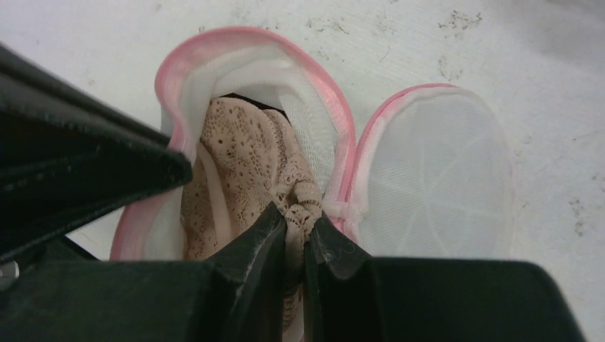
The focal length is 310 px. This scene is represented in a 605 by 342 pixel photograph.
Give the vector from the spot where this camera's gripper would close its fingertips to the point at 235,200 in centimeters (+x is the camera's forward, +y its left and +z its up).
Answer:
(2.7, 3.4, 0.1)

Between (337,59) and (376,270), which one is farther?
(337,59)

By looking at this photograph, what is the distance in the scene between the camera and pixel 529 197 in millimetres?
245

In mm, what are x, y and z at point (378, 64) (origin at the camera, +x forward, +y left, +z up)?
(280, -71, 96)

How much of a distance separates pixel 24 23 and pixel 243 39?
342 millimetres

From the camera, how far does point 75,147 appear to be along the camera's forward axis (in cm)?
10.3

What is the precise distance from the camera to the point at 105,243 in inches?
11.14

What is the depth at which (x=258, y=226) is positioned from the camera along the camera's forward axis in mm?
106

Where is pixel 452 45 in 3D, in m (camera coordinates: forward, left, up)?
(0.275, -0.136, 0.112)

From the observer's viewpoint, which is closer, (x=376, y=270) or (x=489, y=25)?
(x=376, y=270)

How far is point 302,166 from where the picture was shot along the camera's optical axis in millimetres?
129

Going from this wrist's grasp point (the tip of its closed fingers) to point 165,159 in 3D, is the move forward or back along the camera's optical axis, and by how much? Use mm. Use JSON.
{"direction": "back", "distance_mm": 25}

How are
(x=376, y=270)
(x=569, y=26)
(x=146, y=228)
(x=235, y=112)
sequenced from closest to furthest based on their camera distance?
(x=376, y=270) → (x=146, y=228) → (x=235, y=112) → (x=569, y=26)

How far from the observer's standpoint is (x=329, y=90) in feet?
0.54

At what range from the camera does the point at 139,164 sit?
0.392 feet

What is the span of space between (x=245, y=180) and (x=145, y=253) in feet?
0.20

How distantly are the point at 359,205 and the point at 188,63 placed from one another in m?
0.12

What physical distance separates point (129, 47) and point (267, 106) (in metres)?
0.23

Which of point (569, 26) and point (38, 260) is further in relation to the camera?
point (38, 260)

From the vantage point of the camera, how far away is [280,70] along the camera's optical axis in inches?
6.50

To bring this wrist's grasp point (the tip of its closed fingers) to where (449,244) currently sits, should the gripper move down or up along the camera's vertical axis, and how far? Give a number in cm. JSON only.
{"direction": "down", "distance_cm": 3.9}

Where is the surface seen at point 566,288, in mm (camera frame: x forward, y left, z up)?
(231, -201, -89)

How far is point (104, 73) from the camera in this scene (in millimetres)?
316

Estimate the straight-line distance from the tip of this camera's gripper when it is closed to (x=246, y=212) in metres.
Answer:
0.03

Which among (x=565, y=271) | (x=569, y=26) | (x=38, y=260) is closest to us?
(x=565, y=271)

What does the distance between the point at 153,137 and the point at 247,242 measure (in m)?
0.07

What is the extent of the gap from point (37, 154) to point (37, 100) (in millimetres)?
17
